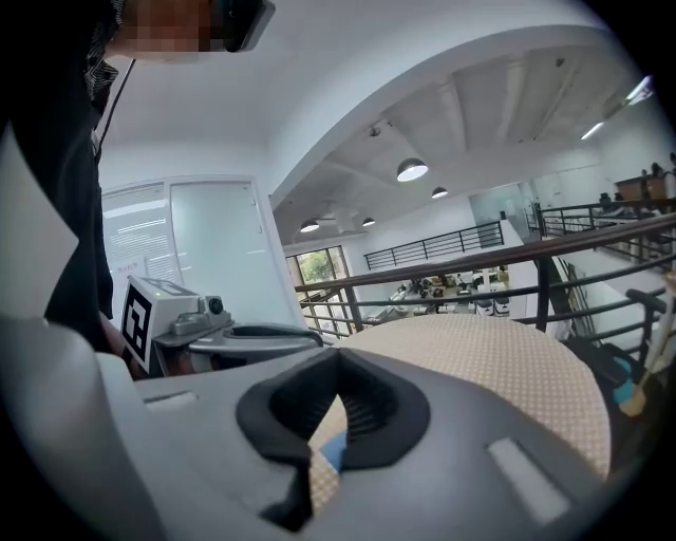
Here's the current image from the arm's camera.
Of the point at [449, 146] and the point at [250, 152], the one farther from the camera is the point at [449, 146].
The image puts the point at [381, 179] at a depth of 5.4 m.
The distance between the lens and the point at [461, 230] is 5.4 m.
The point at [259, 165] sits 1.8 m from the camera.
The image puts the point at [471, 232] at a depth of 5.2 m.
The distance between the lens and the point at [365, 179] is 5.1 m.
